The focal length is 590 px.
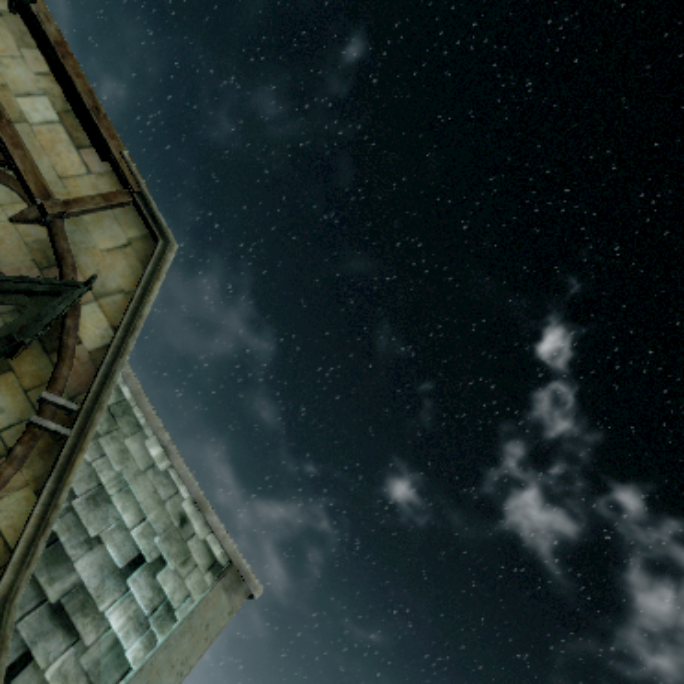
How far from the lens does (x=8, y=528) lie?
23.0ft

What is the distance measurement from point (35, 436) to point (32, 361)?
1186mm

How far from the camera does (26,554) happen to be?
688 centimetres

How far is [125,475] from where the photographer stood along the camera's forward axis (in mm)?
9983

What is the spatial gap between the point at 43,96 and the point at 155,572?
844cm

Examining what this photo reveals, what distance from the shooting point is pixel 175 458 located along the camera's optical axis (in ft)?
37.0

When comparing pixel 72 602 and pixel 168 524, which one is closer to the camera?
pixel 72 602

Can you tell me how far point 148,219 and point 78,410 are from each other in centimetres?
385

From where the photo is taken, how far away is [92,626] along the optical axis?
7.94m

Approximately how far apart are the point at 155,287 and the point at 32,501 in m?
4.07

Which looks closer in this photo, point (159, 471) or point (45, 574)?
point (45, 574)

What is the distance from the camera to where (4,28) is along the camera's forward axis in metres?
10.0

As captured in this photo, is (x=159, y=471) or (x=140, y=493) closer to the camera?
(x=140, y=493)

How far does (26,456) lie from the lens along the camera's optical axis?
739cm

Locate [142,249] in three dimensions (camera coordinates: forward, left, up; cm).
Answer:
(1026, 374, 161)

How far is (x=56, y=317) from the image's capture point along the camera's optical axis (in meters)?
8.62

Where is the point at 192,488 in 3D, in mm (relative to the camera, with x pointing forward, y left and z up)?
(11282, 3211, -2961)

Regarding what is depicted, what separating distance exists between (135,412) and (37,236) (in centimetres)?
376

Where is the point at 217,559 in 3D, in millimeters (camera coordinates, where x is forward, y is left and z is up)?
(11029, 2647, -4327)

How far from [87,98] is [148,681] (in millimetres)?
9876

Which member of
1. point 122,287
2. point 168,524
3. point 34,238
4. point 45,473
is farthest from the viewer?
point 168,524

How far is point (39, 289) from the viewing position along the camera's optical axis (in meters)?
7.97

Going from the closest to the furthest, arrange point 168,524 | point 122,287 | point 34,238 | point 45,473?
point 45,473, point 34,238, point 122,287, point 168,524
